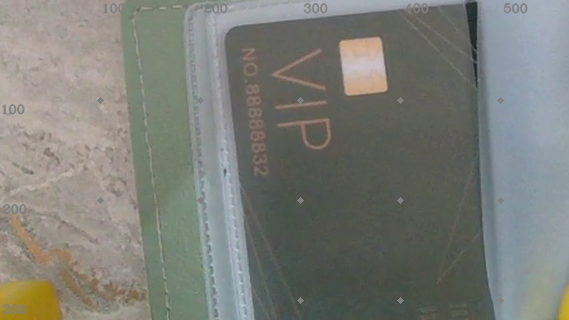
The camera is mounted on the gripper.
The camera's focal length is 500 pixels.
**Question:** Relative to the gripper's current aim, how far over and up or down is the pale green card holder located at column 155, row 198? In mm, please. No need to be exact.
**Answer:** You'd go 31 millimeters left and 15 millimeters up.

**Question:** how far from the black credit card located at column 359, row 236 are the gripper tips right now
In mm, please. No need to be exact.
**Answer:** approx 17 millimeters

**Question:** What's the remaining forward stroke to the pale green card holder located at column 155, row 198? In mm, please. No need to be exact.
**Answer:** About 14 millimeters along the axis.

